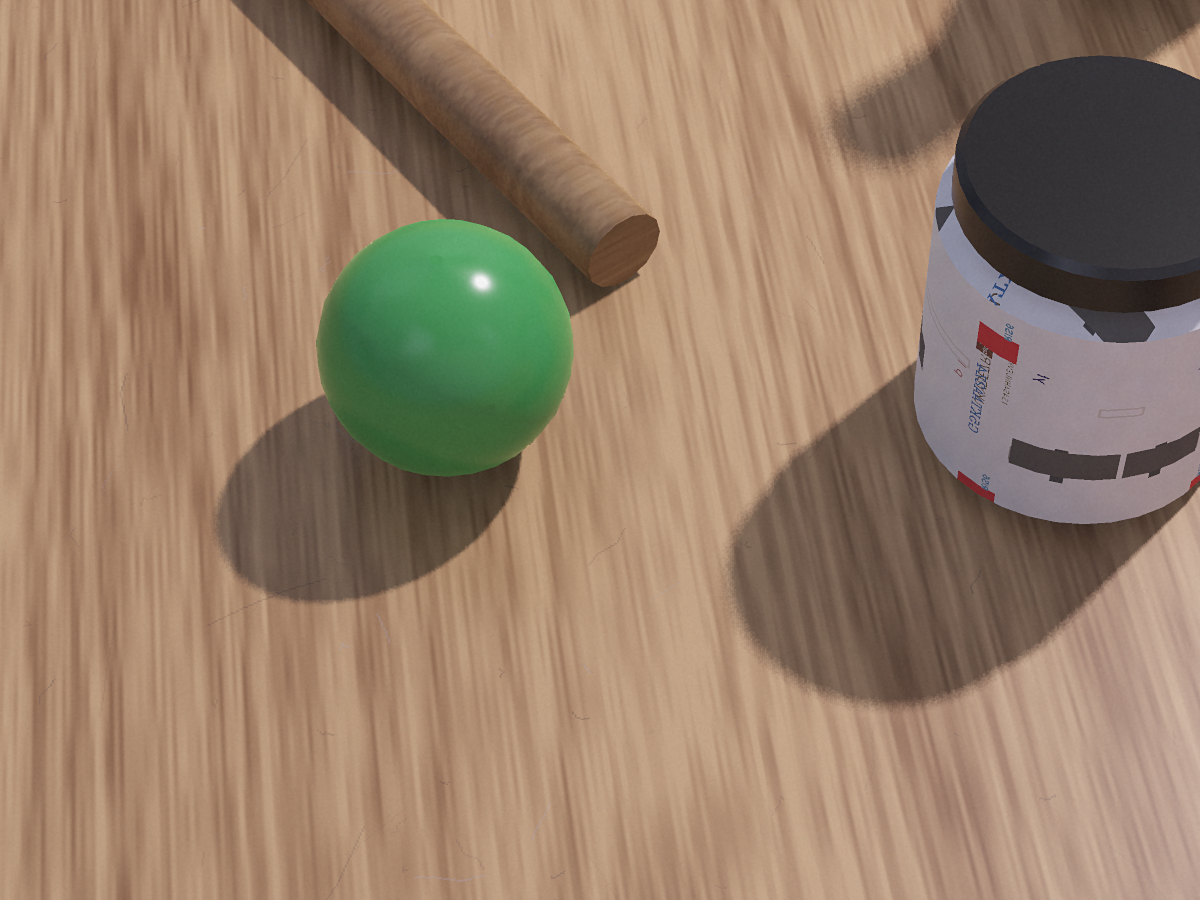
Measured point to point, the ball @ x=445, y=347 and the point at x=1020, y=219 are 14 cm apart.
The distance between the lens and the ball @ x=445, y=347 is 64 cm.
The distance from the camera to the jar @ x=1069, y=293 is 60 cm.
The distance from the camera to the point at x=520, y=537 is 67 cm.
